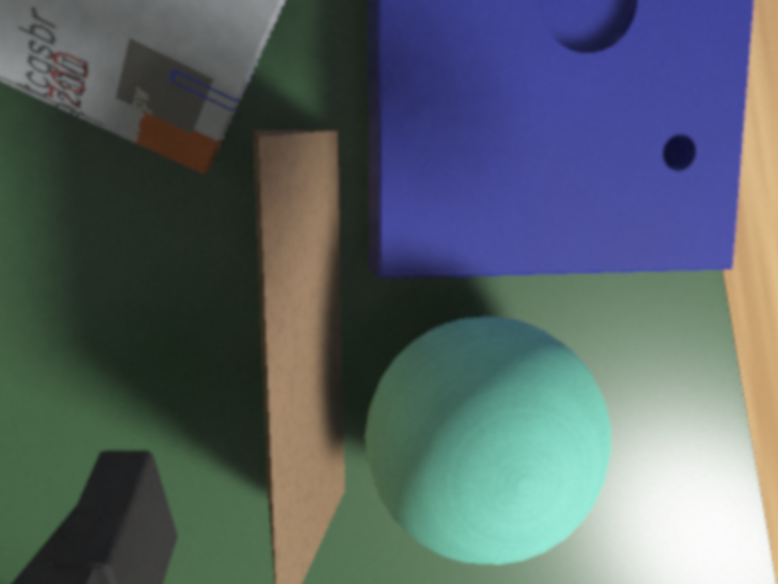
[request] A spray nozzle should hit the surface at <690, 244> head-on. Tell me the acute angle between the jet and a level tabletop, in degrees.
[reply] 90°
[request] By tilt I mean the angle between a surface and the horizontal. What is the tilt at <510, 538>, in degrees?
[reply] 28°
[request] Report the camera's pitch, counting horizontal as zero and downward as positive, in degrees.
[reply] 76°
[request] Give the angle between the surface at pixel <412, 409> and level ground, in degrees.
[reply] 61°
